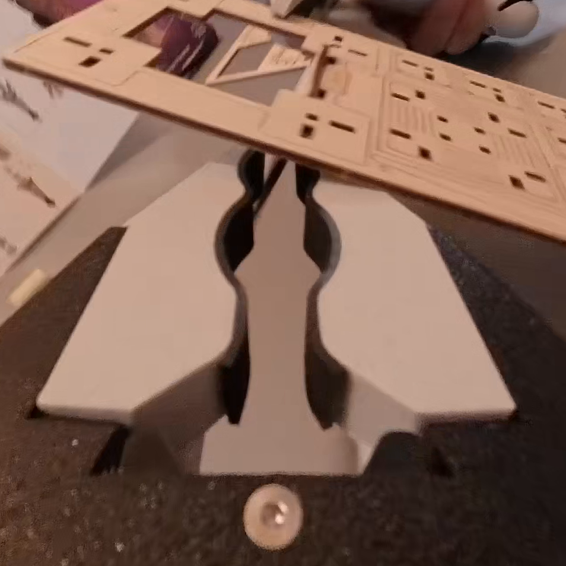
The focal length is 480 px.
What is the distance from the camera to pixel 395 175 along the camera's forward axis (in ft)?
0.356

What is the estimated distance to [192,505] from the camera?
5.7 centimetres

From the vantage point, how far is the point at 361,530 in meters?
0.055

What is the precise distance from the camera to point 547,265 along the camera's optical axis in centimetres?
17.8

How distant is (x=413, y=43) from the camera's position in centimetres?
22.9

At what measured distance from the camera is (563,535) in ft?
0.192

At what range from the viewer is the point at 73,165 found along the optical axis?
1.229ft

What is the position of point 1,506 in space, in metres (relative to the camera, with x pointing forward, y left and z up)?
(0.060, 0.032, -0.024)

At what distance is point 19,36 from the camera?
33.9 cm

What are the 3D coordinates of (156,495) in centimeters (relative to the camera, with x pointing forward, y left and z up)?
(5.7, 1.4, -2.2)

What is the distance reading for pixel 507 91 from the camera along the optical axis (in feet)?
0.518

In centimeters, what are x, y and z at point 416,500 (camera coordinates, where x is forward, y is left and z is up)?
(5.8, -1.4, -2.2)
